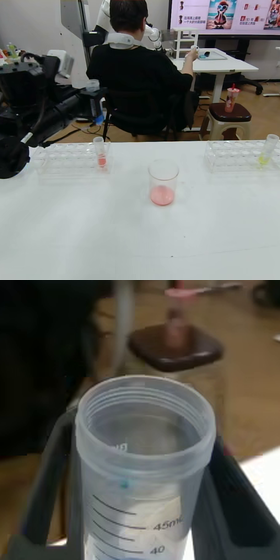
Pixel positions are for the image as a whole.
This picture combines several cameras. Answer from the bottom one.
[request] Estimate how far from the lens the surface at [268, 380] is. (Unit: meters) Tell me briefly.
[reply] Around 2.17 metres.
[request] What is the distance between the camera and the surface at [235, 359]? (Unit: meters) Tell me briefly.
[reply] 2.34 metres, roughly.
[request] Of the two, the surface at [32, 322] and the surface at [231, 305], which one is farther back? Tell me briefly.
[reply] That would be the surface at [231, 305].
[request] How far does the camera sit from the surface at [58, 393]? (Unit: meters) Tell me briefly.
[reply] Depth: 0.99 metres.
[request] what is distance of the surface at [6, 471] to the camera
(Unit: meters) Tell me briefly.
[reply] 1.49 metres or so.
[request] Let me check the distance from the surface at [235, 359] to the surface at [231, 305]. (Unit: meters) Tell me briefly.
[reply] Looks like 0.86 metres.
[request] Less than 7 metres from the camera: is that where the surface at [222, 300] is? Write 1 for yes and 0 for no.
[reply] 1
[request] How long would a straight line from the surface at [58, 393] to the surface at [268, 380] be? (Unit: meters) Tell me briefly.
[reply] Best guess: 1.48 metres.
